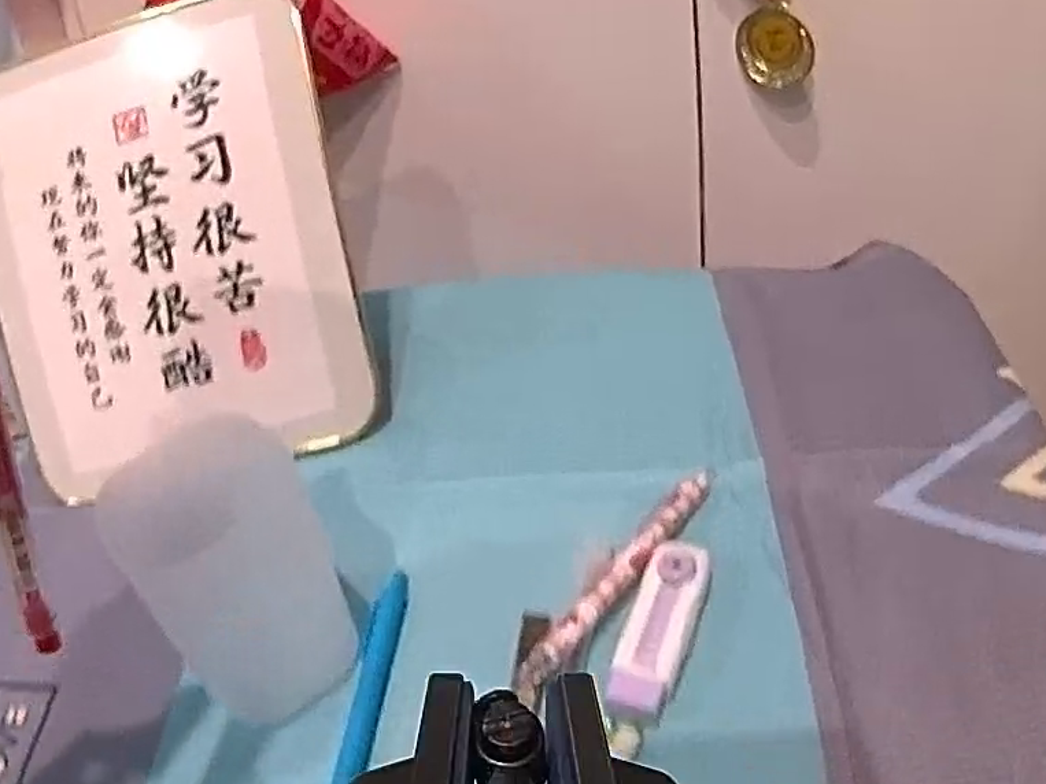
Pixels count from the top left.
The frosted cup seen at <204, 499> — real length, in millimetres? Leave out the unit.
113

